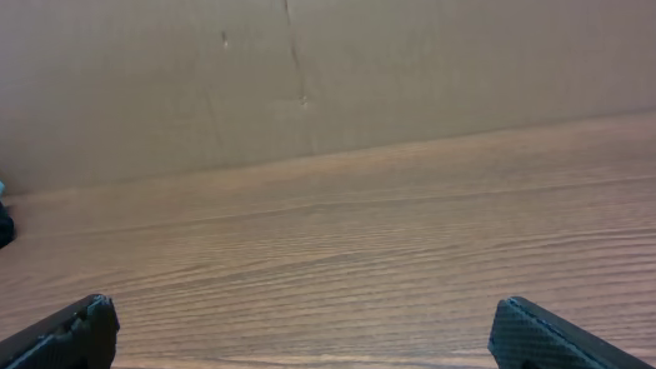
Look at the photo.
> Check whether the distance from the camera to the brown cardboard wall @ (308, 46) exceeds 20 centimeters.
yes
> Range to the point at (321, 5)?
54.8 centimeters
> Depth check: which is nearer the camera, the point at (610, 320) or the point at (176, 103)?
the point at (610, 320)
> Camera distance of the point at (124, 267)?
46.2 centimeters
